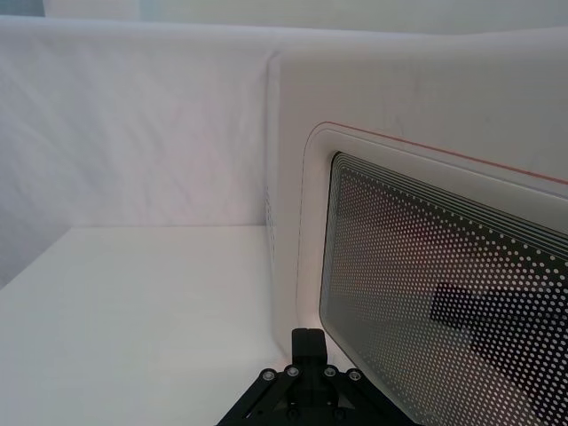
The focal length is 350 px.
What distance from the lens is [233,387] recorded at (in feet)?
0.927

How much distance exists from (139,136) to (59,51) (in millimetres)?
138

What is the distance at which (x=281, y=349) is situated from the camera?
31.1cm

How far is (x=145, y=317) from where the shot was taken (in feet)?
1.173

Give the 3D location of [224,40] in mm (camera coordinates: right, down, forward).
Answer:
(-82, -229, 463)

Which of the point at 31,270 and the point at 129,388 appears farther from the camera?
the point at 31,270

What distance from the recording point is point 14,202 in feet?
1.716

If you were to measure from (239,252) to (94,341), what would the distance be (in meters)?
0.211

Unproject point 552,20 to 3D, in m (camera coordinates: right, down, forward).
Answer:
(0.470, -0.341, 0.619)

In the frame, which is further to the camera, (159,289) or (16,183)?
(16,183)

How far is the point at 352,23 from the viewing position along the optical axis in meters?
0.580

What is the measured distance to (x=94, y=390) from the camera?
27.5 centimetres

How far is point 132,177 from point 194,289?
225mm

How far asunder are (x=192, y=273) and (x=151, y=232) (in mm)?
139

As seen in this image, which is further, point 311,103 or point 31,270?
point 31,270

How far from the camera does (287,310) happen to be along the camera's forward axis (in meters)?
0.283

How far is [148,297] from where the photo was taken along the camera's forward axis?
1.271ft

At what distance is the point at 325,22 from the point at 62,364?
1.907ft

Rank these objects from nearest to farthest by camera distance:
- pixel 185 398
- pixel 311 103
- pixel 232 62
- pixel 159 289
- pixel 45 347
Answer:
pixel 311 103
pixel 185 398
pixel 45 347
pixel 159 289
pixel 232 62

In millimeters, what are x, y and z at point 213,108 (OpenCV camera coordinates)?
(-105, -148, 498)

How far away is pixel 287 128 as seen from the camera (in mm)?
227

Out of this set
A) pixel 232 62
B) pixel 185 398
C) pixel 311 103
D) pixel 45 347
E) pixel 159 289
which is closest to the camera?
pixel 311 103

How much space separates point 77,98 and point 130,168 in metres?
0.114
